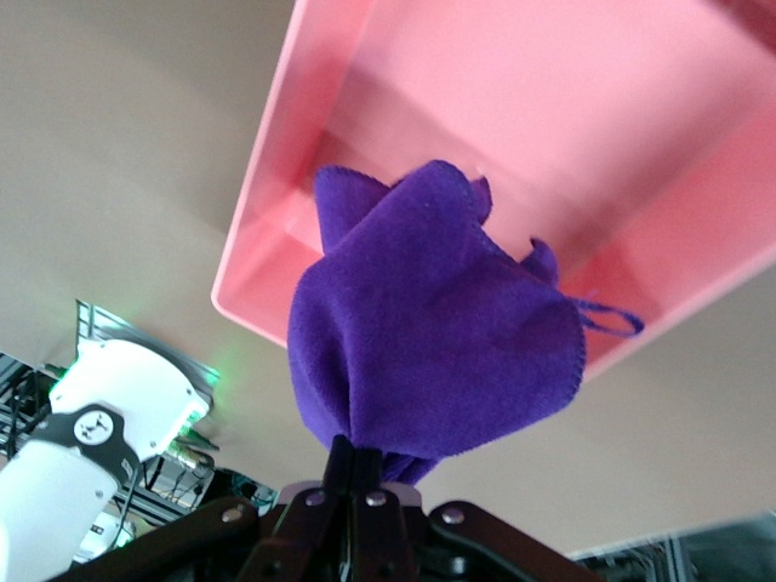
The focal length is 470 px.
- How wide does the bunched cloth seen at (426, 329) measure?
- 9.9 cm
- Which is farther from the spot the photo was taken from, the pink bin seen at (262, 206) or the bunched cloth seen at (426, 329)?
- the pink bin
